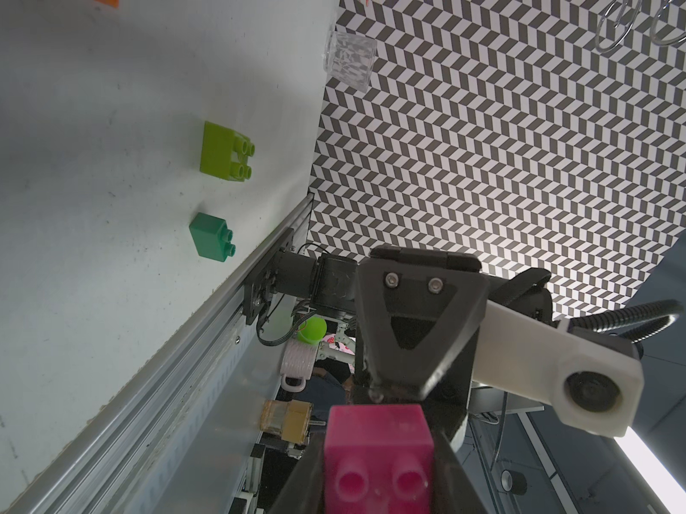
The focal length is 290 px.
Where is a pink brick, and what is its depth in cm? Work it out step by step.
Position in the image: (365, 482)
Endpoints: (324, 459), (432, 459)
Apparent span = 432 − 324 = 108 px
True span ≈ 2.8 cm
Distance from the camera = focal length × true span ÷ apparent span = 290 × 2.8 ÷ 108 = 7.5 cm
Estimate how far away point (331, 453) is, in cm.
7.3
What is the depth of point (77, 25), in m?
0.101
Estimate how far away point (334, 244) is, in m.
0.755
